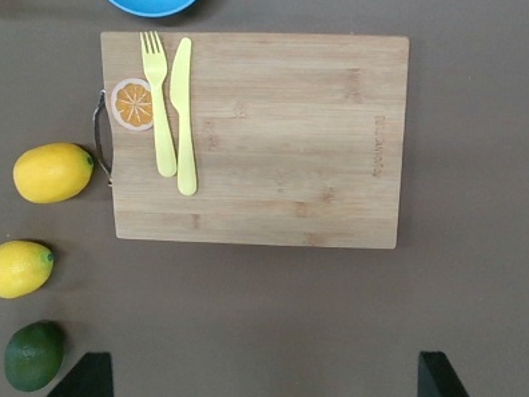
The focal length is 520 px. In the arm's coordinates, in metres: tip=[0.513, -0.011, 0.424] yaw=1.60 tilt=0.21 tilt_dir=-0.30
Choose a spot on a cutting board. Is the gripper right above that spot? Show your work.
Cutting board: at (299, 114)
Where the gripper would land: (314, 117)
Gap right in the image ≈ -0.016 m
Gap up in the image ≈ 0.004 m
Image right, in the arm's axes = (cos(yaw), sin(yaw)) = (cos(1.60), sin(1.60)) = (-0.029, 1.000)
Image up, in the arm's axes = (-sin(yaw), cos(yaw)) = (-1.000, -0.029)
Move = gap right × image right + gap up × image up = -0.016 × (-0.029, 1.000) + 0.004 × (-1.000, -0.029) = (-0.004, -0.016) m
Goal = tip + move = (0.513, -0.011) + (-0.004, -0.016) = (0.509, -0.027) m
Distance to move = √((-0.004)² + (-0.016)²) = 0.016 m
Lined up (within 0.02 m)? 0.016 < 0.02, so yes
